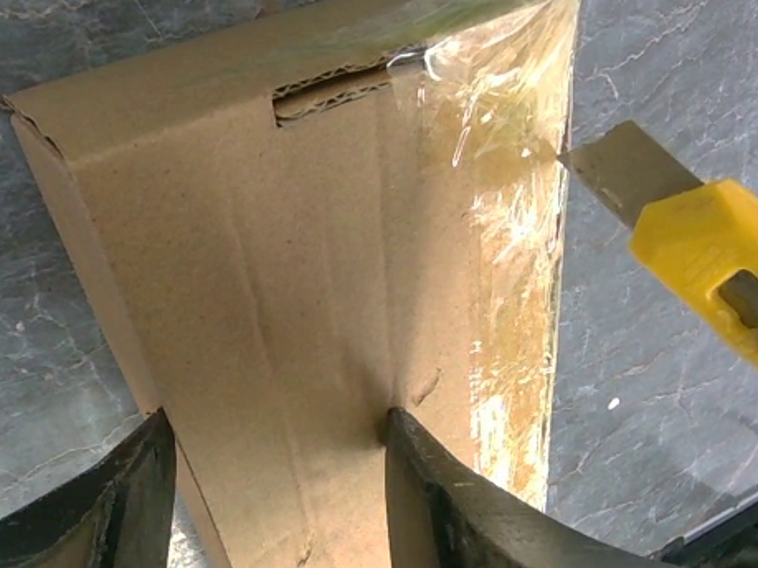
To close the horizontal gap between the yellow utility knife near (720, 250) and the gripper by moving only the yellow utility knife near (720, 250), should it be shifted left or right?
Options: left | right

left

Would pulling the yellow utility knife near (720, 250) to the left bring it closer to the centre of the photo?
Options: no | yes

yes

